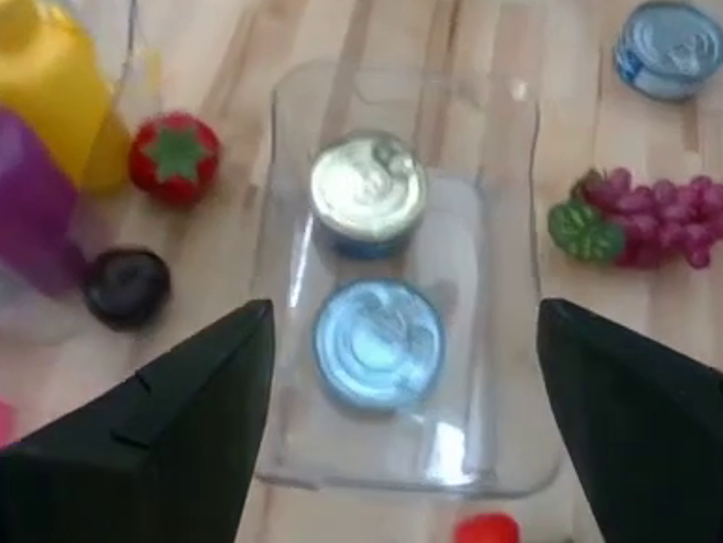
> After the yellow bottle at x=27, y=66 and the red tomato at x=177, y=146 trade places, the red tomato at x=177, y=146 ends up on which side of where it started in the image, right or left?
A) left B) right
A) left
> Should an alarm that triggers when the red tomato at x=177, y=146 is right of the gripper in the camera view stay silent?
A) no B) yes
B) yes
